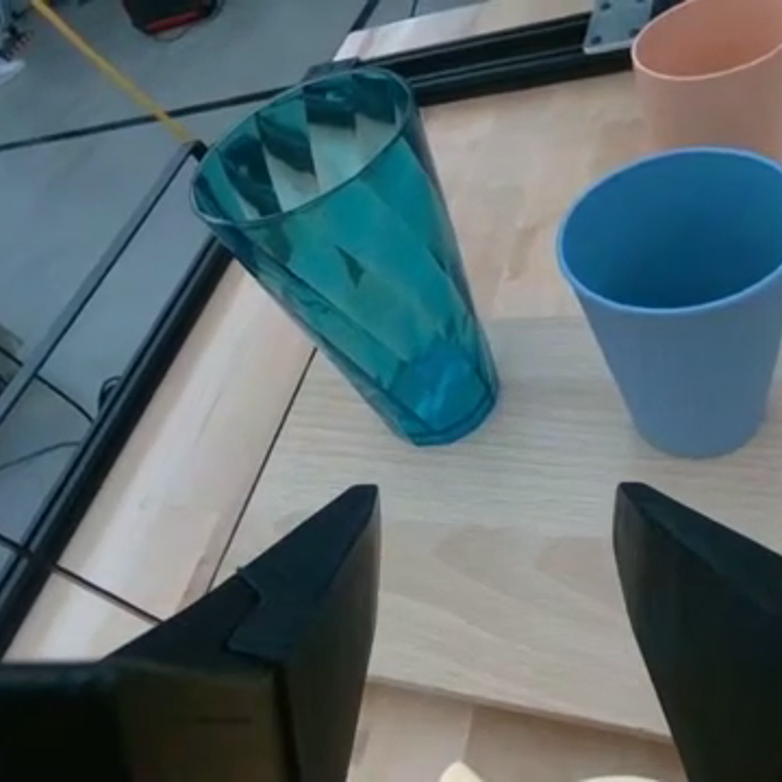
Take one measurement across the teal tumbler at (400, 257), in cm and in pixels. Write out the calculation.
Physical span ≈ 14.8 cm
Opposite edges: (261, 106), (492, 357)
Span in pixels = √((492 − 261)² + (357 − 106)²) = 341 px
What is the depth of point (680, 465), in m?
0.298
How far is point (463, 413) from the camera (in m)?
0.337
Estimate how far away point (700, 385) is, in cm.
24.7
